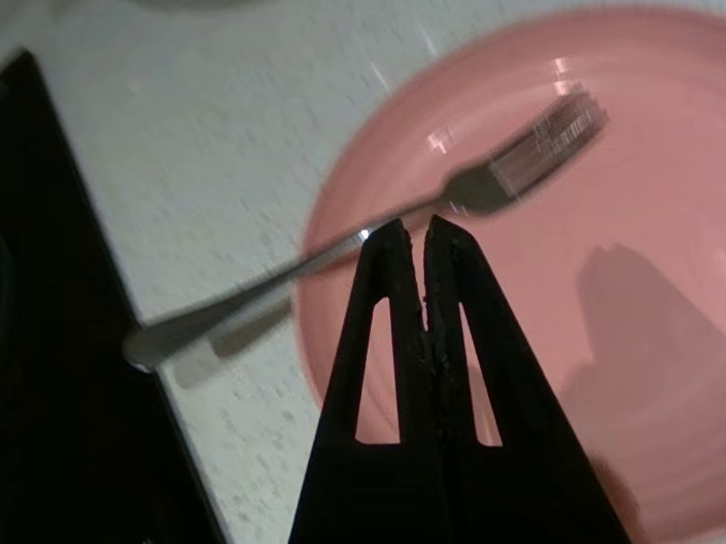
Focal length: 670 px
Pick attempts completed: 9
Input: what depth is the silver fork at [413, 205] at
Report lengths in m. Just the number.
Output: 0.263
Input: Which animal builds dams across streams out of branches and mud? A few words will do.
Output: The beaver
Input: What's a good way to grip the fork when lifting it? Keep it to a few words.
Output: By its handle, gently but firmly
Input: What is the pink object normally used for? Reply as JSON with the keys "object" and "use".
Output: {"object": "plate", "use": "holding or serving food"}
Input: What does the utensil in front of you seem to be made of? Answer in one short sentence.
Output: It seems to be made of shiny metal.
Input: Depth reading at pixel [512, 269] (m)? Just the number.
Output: 0.237
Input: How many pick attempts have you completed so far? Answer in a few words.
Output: 9 pick attempts
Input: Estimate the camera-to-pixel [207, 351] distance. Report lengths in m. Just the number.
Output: 0.280
